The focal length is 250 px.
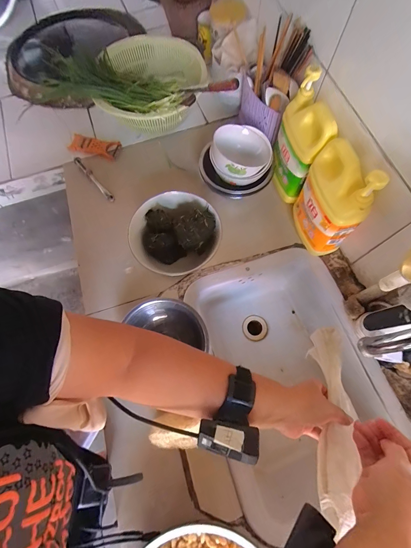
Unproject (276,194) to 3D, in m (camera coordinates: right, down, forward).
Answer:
(0.177, -0.199, 0.635)

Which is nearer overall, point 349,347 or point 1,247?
point 349,347

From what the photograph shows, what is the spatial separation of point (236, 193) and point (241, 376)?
0.43 m

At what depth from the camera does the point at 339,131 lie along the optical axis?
1.473 feet

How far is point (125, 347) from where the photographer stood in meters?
0.28

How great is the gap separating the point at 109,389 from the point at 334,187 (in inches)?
18.46

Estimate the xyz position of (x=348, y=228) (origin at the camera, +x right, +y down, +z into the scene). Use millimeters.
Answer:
(265, -84, 469)

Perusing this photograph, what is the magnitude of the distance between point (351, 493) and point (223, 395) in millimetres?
188

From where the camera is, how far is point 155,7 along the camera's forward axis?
1.15 m

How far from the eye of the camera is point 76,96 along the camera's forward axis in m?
0.72

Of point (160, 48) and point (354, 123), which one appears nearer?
point (354, 123)

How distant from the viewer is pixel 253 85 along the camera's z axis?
60.4 centimetres

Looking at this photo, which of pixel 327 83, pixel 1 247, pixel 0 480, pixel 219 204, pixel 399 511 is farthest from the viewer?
pixel 1 247

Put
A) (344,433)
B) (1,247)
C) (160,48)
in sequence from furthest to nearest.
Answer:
(1,247), (160,48), (344,433)

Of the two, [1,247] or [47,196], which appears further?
[1,247]

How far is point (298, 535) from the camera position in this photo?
0.27 metres

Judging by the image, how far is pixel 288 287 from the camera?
713 millimetres

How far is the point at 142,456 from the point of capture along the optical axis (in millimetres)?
487

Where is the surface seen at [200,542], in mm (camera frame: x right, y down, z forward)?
(-7, 404, 381)

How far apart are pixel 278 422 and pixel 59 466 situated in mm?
246

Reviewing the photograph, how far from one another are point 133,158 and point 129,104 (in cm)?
13.1

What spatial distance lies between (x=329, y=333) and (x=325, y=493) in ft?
0.75

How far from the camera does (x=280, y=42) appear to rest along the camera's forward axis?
0.56 meters
